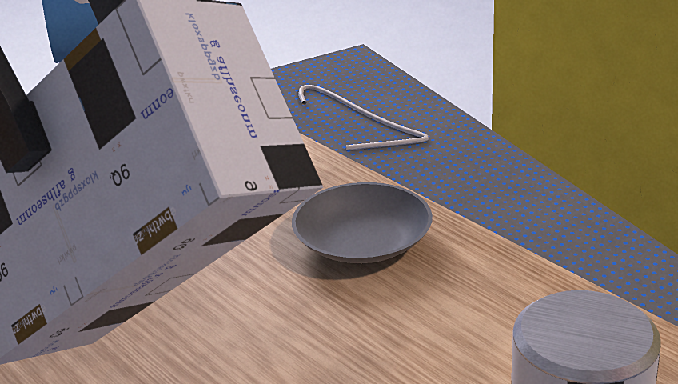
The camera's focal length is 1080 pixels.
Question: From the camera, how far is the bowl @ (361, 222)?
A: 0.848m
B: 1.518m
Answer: A

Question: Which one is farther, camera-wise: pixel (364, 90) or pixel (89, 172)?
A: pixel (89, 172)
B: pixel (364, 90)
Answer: B

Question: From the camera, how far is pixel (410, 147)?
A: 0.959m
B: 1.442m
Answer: A

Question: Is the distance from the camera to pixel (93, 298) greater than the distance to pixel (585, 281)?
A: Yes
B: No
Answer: B

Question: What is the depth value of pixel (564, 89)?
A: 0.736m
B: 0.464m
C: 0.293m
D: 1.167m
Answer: D

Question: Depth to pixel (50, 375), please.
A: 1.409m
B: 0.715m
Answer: B

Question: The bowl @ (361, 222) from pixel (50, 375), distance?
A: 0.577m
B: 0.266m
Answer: B

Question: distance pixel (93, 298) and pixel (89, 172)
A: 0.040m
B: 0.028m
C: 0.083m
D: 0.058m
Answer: D

